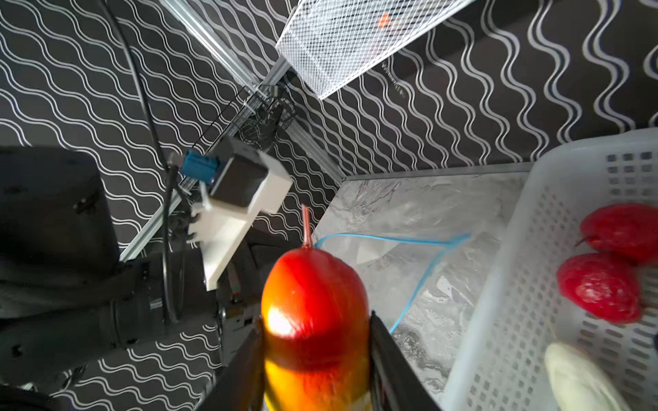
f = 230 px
Camera-to-fruit at pixel [313, 284] range in inches? It's about 3.2 inches away.
Point [562, 252] to the fruit at pixel [313, 284], how far in inches? About 13.1 inches.
What's the as-the-crow-flies distance from point [364, 104] to point [387, 86] in inches? Around 3.4 inches.
Is point [427, 200] or point [463, 114] the nearer one? Point [463, 114], I think.
nearer the camera? point [387, 86] or point [562, 252] Point [562, 252] is closer to the camera.
Let me know the depth of point [364, 104]. Report lengths in inches. Estimated at 22.1 inches.
Could you estimate how far point [398, 77] is from the camera in inches? Looks like 17.8 inches.
